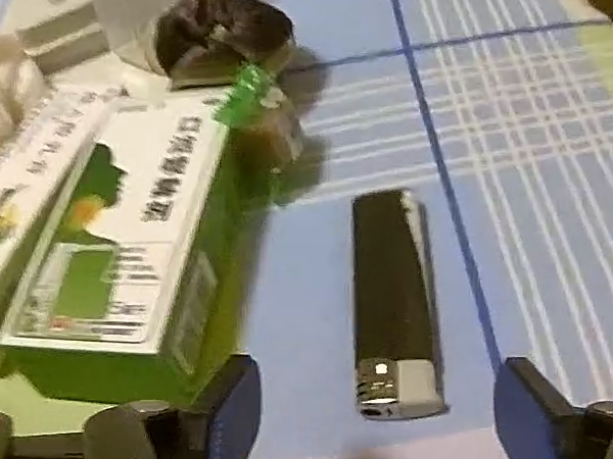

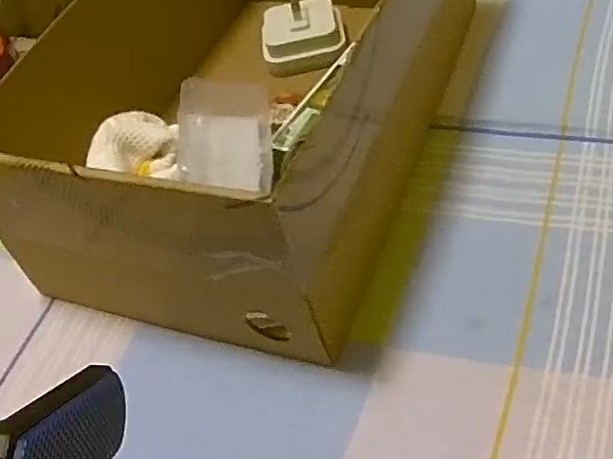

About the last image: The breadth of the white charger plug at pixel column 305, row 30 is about 0.065 m.
